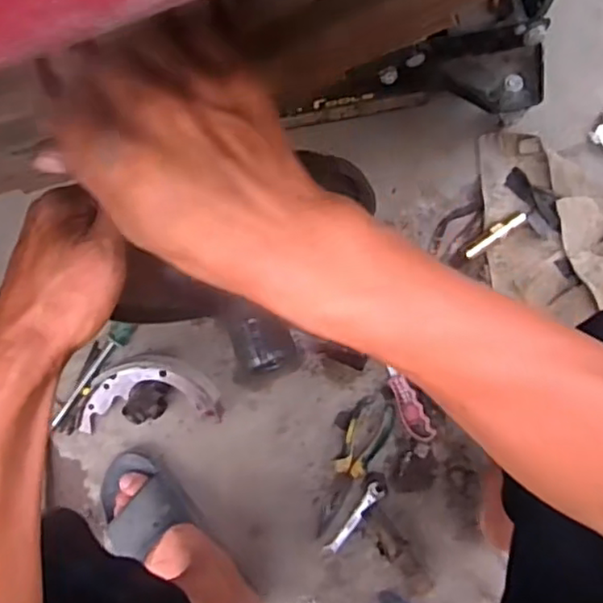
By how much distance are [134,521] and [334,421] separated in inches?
11.51

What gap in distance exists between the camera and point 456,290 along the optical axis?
291 millimetres

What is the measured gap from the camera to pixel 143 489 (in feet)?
2.699

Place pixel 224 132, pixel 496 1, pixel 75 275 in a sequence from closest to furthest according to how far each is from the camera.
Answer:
1. pixel 224 132
2. pixel 75 275
3. pixel 496 1

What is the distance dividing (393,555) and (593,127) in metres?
0.680

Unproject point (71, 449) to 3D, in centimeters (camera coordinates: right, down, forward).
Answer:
(-32.0, 20.6, 87.6)

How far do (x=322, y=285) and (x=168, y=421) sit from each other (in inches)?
25.43

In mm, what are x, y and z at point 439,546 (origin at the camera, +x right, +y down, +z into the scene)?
(187, 331, 853)

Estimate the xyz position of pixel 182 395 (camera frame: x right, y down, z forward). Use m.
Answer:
(-0.166, 0.131, 0.879)

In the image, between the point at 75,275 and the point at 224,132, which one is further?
the point at 75,275

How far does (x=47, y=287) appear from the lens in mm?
343

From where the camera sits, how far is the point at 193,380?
85.5 cm

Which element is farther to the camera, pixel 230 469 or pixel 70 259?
pixel 230 469

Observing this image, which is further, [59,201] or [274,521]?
[274,521]

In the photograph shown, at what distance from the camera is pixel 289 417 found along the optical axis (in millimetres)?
885

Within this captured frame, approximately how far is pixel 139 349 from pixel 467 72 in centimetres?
60.5

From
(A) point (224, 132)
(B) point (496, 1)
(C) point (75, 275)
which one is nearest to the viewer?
(A) point (224, 132)

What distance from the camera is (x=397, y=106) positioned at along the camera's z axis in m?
0.932

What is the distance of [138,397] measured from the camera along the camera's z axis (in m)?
0.855

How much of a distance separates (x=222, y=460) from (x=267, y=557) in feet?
0.462

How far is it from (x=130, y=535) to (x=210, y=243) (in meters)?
0.637

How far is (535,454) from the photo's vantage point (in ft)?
1.014

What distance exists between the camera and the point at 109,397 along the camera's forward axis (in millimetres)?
863
